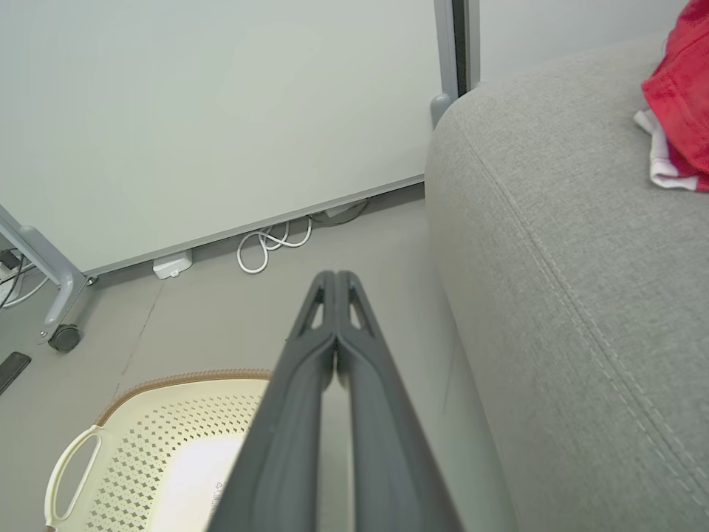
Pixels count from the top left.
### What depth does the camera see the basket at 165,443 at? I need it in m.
0.514

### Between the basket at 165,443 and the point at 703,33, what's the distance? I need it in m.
0.711

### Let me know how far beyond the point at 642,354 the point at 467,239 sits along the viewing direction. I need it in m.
0.154

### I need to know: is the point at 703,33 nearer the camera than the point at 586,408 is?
No.

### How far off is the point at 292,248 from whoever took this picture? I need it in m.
0.840

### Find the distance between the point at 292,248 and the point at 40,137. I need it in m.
0.531

